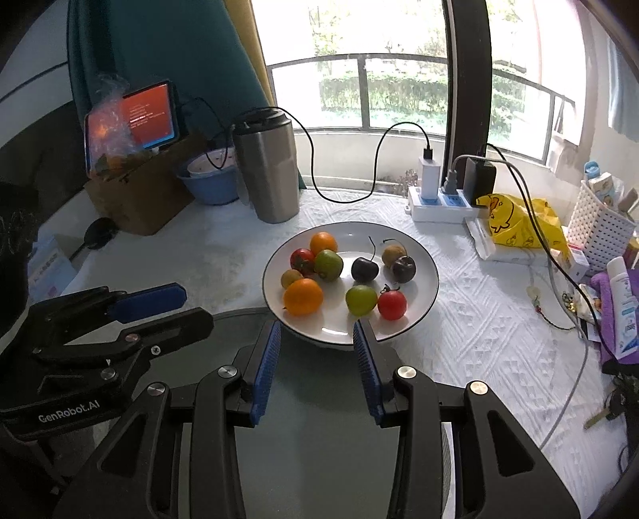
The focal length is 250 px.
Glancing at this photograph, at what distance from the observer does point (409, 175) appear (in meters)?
1.544

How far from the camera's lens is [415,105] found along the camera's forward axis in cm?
142.4

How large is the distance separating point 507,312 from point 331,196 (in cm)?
33.6

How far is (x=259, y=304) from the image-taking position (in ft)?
0.854

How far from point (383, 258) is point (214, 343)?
0.666ft

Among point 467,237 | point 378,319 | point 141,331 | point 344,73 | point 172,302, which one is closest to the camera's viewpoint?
point 141,331

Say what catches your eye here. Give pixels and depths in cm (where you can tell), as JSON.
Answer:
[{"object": "power strip", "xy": [439, 201], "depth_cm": 33.3}, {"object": "yellow bag", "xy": [514, 215], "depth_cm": 22.7}, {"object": "white basket", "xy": [603, 231]}, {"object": "tablet", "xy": [132, 119], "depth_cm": 37.0}, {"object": "white plate", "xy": [425, 262], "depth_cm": 24.3}, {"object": "steel tumbler", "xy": [267, 168], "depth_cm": 31.6}]

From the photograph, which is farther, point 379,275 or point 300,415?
point 379,275

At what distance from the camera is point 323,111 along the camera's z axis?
66.76 inches

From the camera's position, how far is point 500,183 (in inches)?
51.30

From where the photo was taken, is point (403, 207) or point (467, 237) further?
point (403, 207)

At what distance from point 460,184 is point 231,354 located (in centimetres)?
42.1

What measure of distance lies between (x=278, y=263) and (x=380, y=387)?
211mm

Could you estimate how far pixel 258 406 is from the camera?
7.0cm

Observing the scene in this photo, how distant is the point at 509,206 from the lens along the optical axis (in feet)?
0.774

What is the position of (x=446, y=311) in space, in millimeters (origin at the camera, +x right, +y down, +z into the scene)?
(132, 52, 221)

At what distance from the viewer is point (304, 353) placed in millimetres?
210

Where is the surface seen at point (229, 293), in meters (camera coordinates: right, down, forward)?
(-0.102, 0.039, 0.276)
